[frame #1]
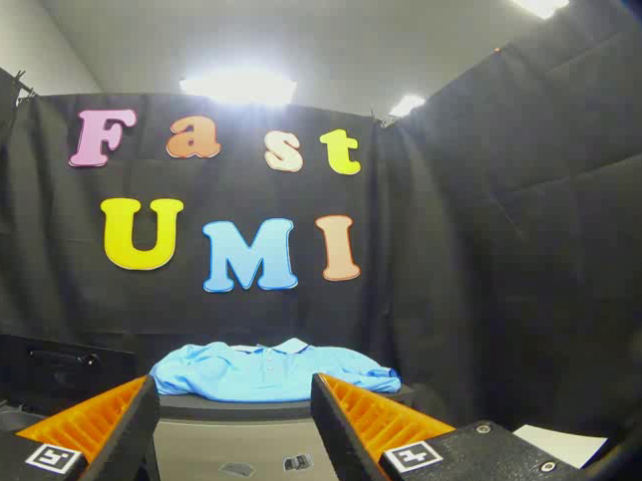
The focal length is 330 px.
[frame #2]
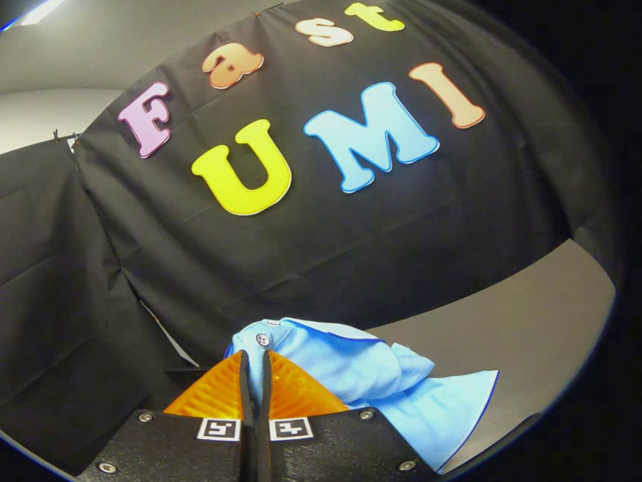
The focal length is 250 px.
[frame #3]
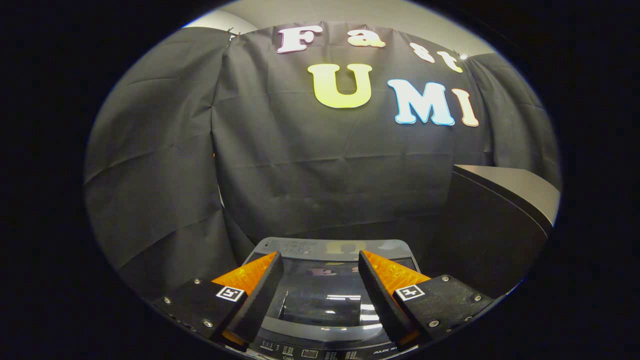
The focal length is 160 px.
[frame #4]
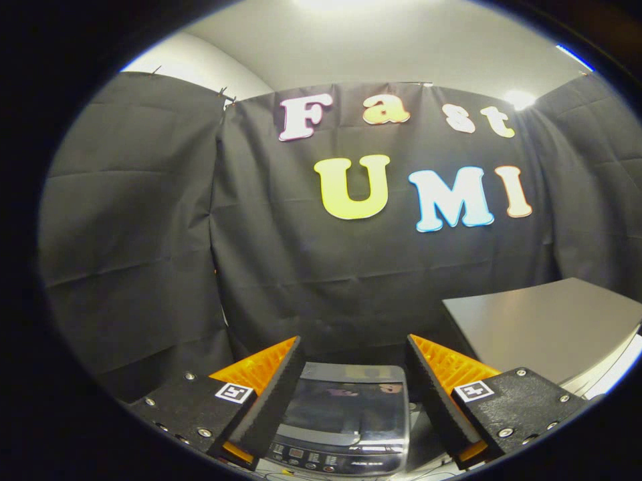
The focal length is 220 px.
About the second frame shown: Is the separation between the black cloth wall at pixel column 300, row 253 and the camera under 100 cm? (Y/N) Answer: Y
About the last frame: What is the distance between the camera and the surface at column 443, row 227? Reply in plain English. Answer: 82.1 cm from the camera.
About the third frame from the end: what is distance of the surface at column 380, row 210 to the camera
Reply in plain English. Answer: Roughly 77.9 cm.
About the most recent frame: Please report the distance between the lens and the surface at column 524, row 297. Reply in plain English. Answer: Its depth is about 26.9 cm.
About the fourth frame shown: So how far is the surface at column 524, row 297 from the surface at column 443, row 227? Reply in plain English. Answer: About 59.9 cm, straight-line.
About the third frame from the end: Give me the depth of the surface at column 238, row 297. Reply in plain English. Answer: Maybe 85.0 cm.
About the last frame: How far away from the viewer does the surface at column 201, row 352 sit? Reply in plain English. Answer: Depth: 67.5 cm.
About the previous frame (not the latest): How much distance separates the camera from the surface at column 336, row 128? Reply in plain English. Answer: I'd say 71.2 cm.
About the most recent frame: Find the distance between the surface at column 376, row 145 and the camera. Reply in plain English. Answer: About 90.5 cm.
